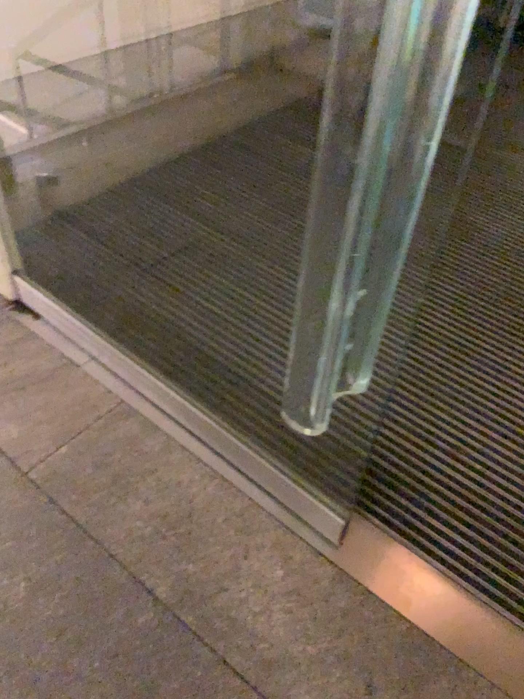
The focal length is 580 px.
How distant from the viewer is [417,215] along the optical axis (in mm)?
2424

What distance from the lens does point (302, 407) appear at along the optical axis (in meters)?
1.63

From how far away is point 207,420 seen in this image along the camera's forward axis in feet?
5.03

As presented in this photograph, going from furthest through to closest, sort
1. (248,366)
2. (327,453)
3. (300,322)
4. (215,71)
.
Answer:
(215,71) > (300,322) > (248,366) > (327,453)

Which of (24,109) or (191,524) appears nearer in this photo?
(191,524)

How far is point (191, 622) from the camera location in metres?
1.19

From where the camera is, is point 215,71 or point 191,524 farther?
point 215,71

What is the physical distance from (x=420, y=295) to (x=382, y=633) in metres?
1.17

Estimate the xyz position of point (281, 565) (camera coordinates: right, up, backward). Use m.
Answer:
(0.04, -0.49, -1.29)

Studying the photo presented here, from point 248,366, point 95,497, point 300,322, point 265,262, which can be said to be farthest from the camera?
point 265,262

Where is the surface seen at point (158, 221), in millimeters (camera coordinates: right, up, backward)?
(-393, 463, -2240)

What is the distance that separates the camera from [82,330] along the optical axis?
1.74 meters

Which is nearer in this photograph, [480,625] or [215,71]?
[480,625]

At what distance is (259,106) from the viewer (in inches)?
120

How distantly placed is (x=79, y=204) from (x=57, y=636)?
162 cm

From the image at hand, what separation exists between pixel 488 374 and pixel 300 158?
4.62 feet

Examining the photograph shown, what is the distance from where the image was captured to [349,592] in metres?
1.25

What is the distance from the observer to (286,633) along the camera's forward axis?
1.18m

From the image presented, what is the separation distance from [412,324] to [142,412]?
92 centimetres

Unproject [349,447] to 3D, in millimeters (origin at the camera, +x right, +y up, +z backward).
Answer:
(233, -278, -1541)

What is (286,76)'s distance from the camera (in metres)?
3.37

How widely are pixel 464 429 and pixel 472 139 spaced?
6.21ft

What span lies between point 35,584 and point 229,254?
127cm
